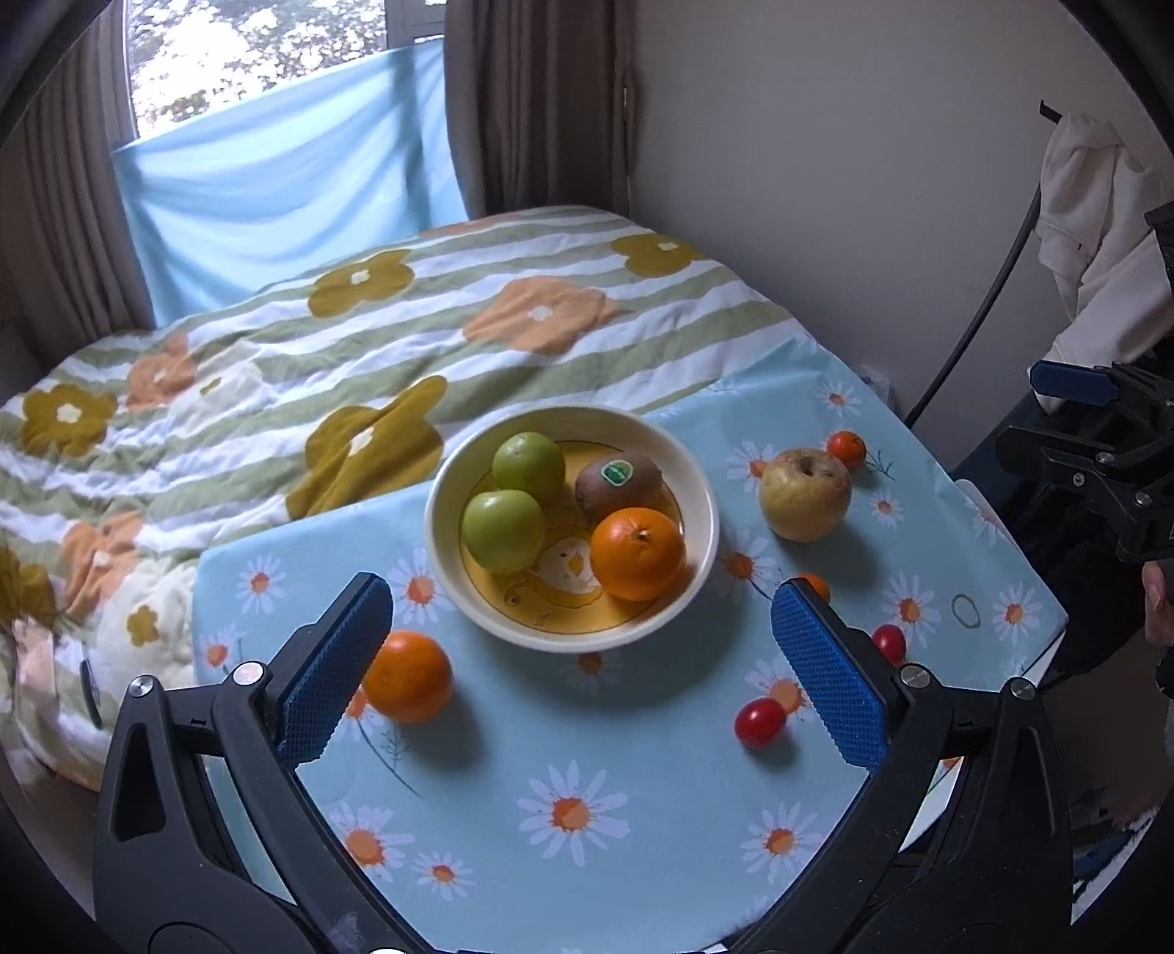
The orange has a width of 6 cm.
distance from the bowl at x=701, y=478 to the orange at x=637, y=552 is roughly 9 cm
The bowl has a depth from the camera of 32 cm.
